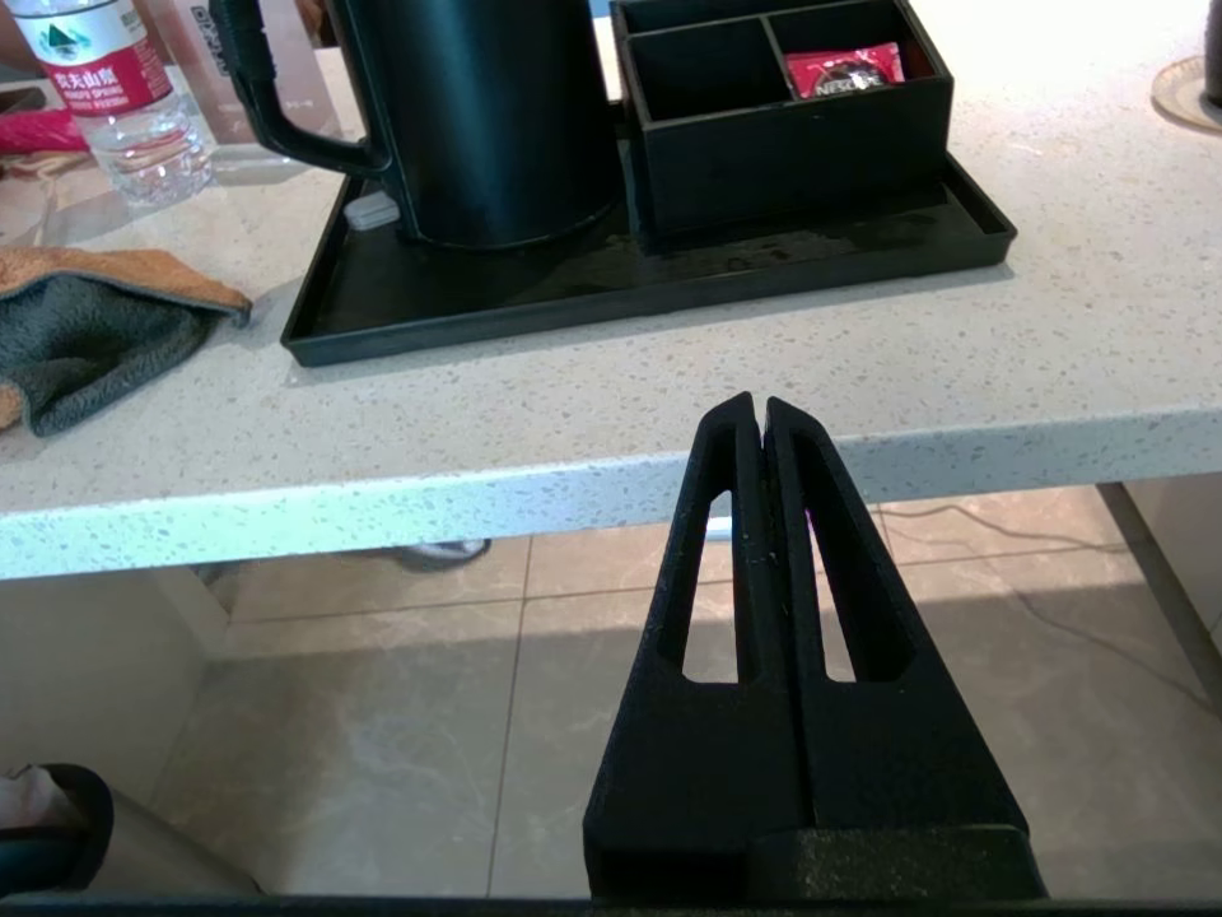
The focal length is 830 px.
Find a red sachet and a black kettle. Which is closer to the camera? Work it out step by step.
Red sachet: pixel (854, 68), depth ≈ 47.4 cm
Black kettle: pixel (486, 148), depth ≈ 42.2 cm
Depths: 42.2 < 47.4
Closer to the camera: black kettle
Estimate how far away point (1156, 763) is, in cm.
108.6
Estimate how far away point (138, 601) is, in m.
1.210
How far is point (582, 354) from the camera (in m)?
0.389
